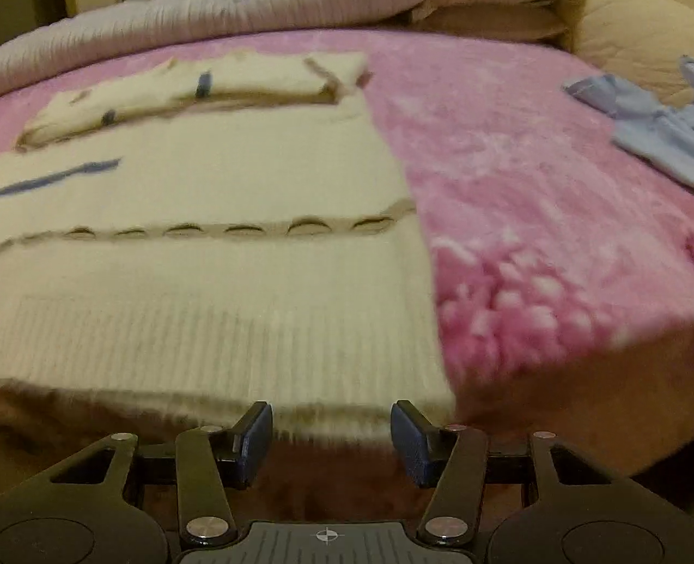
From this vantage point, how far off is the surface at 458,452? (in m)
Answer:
That's 0.081 meters.
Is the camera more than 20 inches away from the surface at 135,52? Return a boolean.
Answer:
True
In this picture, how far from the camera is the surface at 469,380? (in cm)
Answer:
The surface at 469,380 sits about 18.3 centimeters away.
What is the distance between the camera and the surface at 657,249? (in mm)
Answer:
The camera is 250 millimeters from the surface at 657,249.
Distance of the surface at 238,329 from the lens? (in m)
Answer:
The depth is 0.180 meters.
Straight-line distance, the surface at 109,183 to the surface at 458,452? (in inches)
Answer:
The distance is about 11.9 inches.
